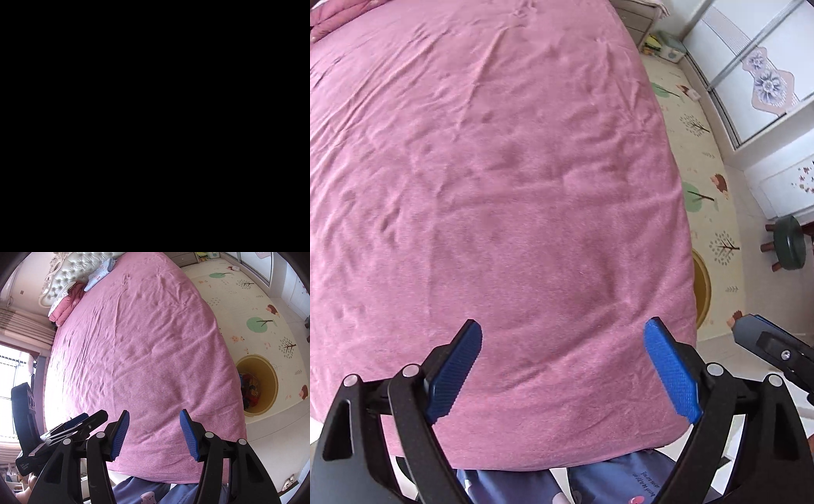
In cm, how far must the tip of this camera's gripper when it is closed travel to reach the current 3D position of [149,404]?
20.9

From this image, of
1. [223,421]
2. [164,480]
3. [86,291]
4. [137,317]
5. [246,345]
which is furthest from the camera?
[86,291]

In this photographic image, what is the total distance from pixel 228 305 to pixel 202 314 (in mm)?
768

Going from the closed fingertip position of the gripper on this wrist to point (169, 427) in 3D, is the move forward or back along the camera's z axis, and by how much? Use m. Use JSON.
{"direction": "forward", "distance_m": 0.166}

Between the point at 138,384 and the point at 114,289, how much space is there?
74.1cm

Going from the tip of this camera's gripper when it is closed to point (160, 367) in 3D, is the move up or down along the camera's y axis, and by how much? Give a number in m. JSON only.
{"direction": "up", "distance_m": 0.080}

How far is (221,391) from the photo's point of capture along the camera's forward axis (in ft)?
0.83

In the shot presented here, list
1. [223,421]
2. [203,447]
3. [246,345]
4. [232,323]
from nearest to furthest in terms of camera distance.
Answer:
[203,447] < [223,421] < [246,345] < [232,323]

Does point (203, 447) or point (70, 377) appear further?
point (70, 377)

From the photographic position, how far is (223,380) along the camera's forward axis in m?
0.26

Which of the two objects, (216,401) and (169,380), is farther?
(169,380)

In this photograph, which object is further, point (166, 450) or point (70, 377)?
point (70, 377)

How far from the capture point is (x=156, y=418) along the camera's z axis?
0.32m

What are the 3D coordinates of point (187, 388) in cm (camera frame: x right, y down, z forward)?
(8.4, 1.7, 30.0)

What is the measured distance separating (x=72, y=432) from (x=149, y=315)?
0.43 meters

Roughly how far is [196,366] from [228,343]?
0.64 m

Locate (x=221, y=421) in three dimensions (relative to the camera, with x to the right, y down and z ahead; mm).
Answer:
(159, 92, 240)

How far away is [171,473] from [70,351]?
3.241 ft

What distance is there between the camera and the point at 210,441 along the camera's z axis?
69 mm

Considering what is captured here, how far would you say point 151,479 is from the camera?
0.903 feet

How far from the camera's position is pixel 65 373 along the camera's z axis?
73.8cm

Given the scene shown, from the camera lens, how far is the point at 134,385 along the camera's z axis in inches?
14.70

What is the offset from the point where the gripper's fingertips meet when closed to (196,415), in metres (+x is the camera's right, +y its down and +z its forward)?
(0.100, 0.044, 0.138)

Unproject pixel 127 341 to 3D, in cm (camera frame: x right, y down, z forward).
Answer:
(-10.5, -15.8, 43.1)

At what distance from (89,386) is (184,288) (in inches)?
24.09

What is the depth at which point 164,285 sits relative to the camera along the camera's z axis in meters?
0.40

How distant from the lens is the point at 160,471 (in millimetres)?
262
